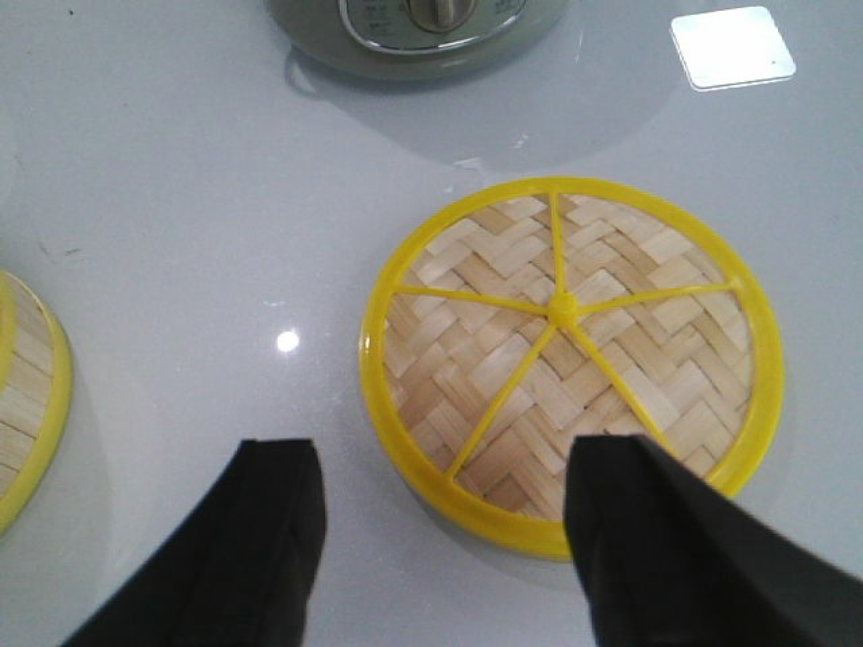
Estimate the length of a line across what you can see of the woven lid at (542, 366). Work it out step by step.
True size ≈ 21.6 cm
Edges: (378, 430), (757, 284)
Apparent size = √((757 - 378)² + (430 - 284)²) = 406 px
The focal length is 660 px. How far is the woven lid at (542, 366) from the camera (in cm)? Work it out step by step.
Depth = focal length × true size / apparent size = 660 × 21.6 / 406 = 35.1 cm
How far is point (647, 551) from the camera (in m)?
0.082
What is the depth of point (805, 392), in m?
0.348
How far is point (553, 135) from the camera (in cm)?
45.4
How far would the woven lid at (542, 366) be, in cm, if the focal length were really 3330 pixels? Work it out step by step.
Depth = focal length × true size / apparent size = 3330 × 21.6 / 406 = 177.2 cm
